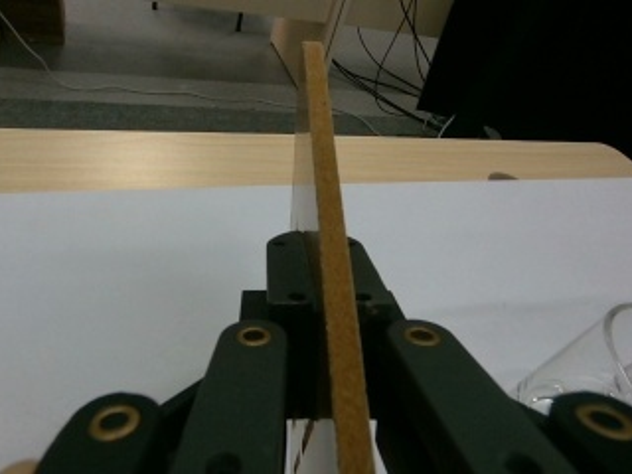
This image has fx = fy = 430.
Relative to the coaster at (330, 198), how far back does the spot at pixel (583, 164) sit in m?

0.473 meters

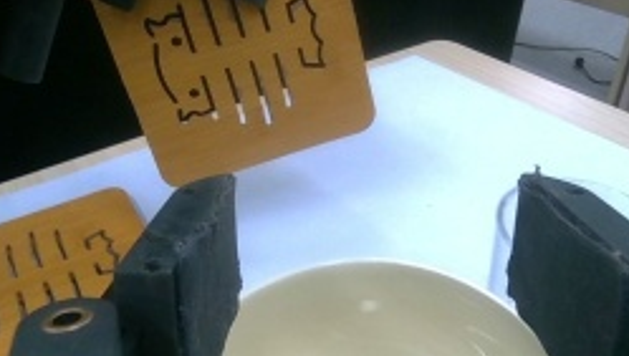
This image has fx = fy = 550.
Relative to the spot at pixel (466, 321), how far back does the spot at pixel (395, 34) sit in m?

1.248 meters

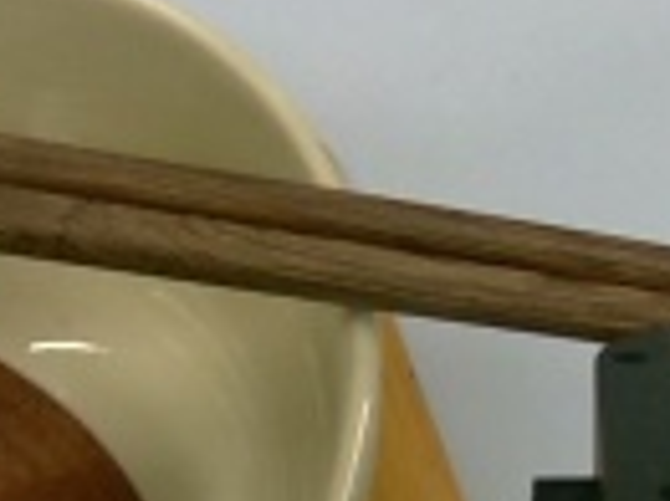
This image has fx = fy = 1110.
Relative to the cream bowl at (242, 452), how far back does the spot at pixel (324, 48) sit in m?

0.064 meters

